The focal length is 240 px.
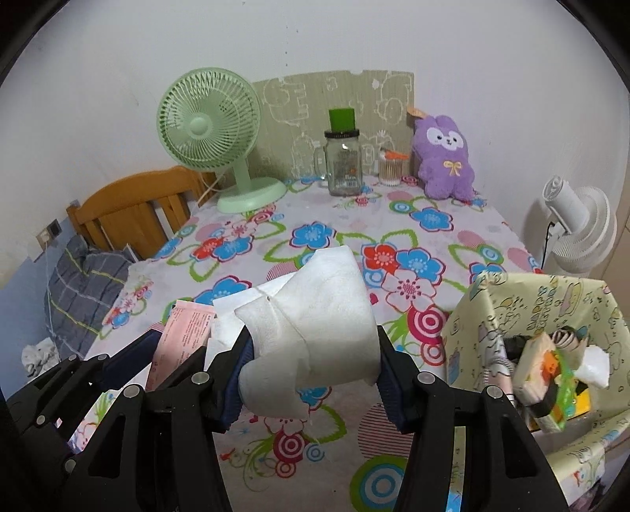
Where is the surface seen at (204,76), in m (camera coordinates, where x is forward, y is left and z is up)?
(0.286, 0.185, 0.331)

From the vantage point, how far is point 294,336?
0.10 metres

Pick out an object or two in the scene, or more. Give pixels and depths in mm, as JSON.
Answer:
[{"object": "yellow patterned storage bin", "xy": [491, 315], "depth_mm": 118}, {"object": "green fan", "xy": [209, 126], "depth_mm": 340}, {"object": "white cloth roll", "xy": [315, 335], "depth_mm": 93}]

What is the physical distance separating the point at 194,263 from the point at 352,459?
366mm

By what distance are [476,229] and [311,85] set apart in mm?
483

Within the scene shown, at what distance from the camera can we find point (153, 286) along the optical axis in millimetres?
343

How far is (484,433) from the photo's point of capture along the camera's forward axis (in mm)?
45

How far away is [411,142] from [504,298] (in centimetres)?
51.2

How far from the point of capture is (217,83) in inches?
11.64

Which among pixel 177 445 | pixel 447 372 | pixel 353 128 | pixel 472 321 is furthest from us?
pixel 353 128

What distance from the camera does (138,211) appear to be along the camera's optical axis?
70.7 cm

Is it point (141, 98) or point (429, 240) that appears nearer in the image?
point (429, 240)

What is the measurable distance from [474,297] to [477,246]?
0.786ft

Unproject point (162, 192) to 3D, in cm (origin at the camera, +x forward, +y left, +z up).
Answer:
(64.7, 48.9, 25.2)

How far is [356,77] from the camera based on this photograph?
1.413 ft

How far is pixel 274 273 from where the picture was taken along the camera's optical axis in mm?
331

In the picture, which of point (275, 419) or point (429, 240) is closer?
point (275, 419)

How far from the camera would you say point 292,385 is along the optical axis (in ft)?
0.27
